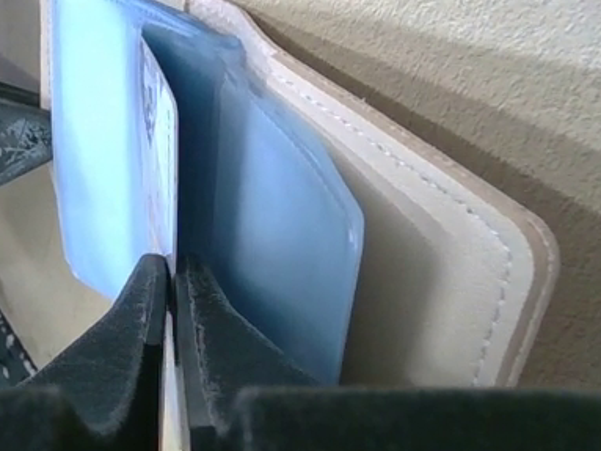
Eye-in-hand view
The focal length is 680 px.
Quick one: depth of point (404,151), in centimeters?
11.2
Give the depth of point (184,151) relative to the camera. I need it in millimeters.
150
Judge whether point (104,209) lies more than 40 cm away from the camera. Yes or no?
No
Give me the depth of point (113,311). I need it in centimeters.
10.5
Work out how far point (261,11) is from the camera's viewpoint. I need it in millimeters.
131
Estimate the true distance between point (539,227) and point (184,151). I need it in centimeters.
7.7
